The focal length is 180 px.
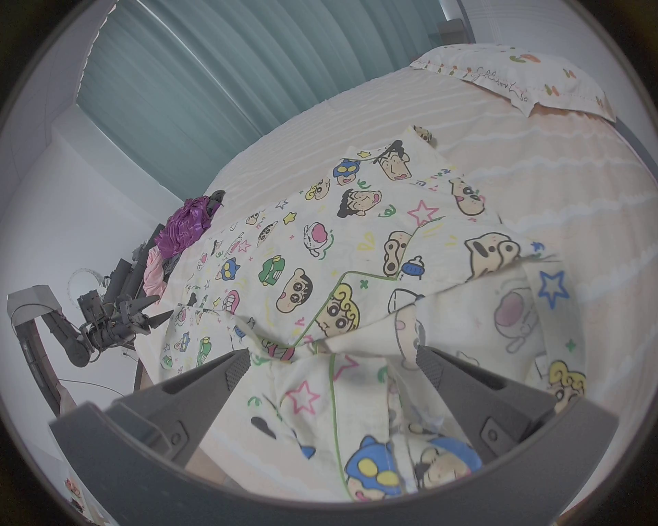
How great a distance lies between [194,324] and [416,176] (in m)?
0.406

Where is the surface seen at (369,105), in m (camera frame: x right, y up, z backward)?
(0.125, 0.474, -0.415)

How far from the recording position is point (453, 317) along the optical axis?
0.105 m

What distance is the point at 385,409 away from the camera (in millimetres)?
95

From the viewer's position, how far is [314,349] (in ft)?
0.486

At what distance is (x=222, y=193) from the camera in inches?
24.81

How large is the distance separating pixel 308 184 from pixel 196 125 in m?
1.794

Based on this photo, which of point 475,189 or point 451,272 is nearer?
point 451,272

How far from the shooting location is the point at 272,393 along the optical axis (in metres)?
0.136

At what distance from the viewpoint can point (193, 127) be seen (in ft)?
3.660

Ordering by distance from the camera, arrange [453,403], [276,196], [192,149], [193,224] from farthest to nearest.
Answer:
[192,149]
[193,224]
[276,196]
[453,403]

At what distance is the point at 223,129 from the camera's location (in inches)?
46.55

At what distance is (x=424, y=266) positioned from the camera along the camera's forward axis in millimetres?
125

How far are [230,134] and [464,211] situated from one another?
72.32 inches

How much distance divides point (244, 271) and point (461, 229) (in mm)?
285

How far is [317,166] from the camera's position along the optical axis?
0.331 meters

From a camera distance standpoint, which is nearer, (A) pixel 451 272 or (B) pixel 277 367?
(A) pixel 451 272

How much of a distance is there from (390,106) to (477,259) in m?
0.470

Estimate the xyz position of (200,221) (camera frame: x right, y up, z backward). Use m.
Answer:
(-0.442, 0.144, -0.524)

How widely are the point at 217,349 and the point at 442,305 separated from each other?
9.75 inches

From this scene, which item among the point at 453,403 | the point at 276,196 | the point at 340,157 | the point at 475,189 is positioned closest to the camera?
the point at 453,403

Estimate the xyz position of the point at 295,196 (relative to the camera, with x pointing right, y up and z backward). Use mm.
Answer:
(-56, 114, -287)

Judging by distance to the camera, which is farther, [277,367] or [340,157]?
[340,157]
